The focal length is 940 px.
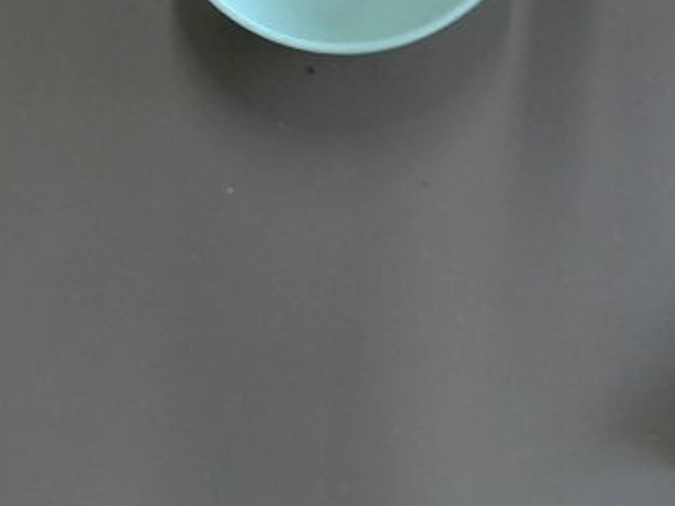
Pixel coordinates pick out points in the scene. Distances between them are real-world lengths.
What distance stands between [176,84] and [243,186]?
0.050 meters

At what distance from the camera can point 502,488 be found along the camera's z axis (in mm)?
370

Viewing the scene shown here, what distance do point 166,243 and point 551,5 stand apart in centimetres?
18.1

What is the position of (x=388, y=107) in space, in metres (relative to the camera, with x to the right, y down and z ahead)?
(0.020, -0.058, 0.373)

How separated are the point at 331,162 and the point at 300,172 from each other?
13 millimetres

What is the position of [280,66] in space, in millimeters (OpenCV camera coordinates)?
(-23, -75, 376)

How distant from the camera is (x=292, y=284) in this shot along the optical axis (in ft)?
1.235

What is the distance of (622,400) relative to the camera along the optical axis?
366mm

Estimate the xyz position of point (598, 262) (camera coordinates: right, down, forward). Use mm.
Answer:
(102, 4, 366)

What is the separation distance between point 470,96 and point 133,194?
14.0cm

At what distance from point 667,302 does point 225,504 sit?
0.189 meters

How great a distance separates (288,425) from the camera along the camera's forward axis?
0.377 m

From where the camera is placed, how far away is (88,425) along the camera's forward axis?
38.3 centimetres

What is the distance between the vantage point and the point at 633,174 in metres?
0.365

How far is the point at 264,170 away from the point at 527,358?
5.01 inches

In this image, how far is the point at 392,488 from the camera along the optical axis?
37.4cm

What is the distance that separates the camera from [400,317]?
37.3cm

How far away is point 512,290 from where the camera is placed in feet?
1.212
